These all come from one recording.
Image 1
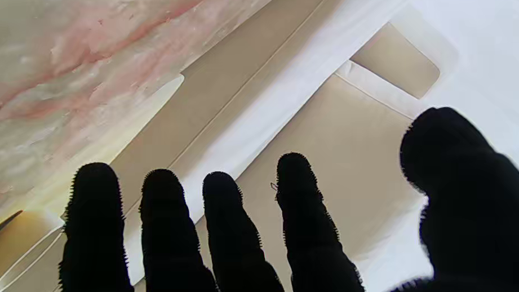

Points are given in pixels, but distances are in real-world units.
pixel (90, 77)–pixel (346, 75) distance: 347 millimetres
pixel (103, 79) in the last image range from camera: 295 millimetres
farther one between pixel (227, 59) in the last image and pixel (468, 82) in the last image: pixel (468, 82) in the last image
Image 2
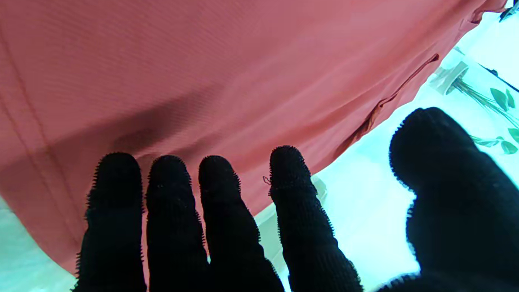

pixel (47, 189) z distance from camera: 124 millimetres
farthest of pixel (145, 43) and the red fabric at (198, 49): the red fabric at (198, 49)
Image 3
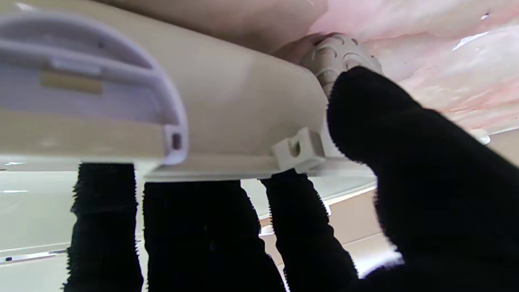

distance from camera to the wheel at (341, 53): 141 millimetres
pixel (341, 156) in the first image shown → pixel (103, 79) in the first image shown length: 317 millimetres
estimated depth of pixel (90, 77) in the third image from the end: 276 millimetres
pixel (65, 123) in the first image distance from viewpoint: 311 millimetres
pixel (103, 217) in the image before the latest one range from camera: 95 millimetres
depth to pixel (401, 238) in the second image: 582 millimetres
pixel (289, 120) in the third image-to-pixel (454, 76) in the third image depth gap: 104 millimetres
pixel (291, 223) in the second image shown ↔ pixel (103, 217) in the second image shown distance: 64 millimetres
